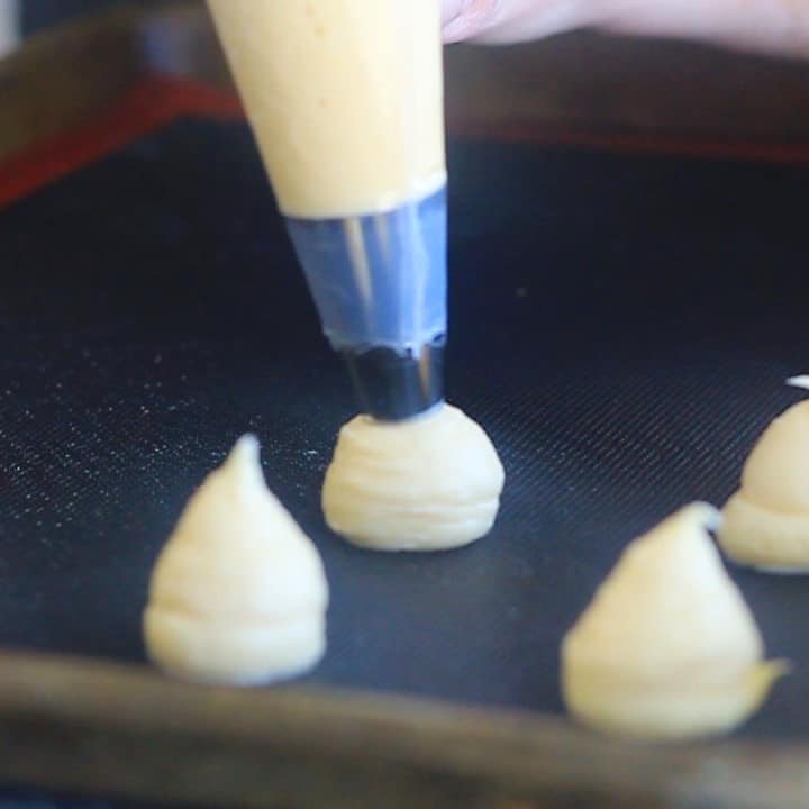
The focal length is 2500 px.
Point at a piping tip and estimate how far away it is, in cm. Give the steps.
Location: (383, 301)
Opposite edges: (367, 216), (406, 418)
Apparent size = sqrt((406 - 367)^2 + (418 - 216)^2) = 206 px
True size: about 4.3 cm
Distance = focal length * true size / apparent size = 2500 * 4.3 / 206 = 52.2 cm
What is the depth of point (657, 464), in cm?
56.9
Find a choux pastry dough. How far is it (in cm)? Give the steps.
Location: (236, 583)
Opposite edges: (234, 682), (243, 437)
Apparent size = sqrt((243 - 234)^2 + (682 - 437)^2) = 245 px
True size: about 4.6 cm
Distance = focal length * true size / apparent size = 2500 * 4.6 / 245 = 46.9 cm
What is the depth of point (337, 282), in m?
0.517
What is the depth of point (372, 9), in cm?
48.8
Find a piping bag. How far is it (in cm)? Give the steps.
Location: (356, 175)
Opposite edges: (316, 0), (414, 415)
Apparent size = sqrt((414 - 316)^2 + (415 - 0)^2) = 426 px
True size: about 8.6 cm
Distance = focal length * true size / apparent size = 2500 * 8.6 / 426 = 50.5 cm
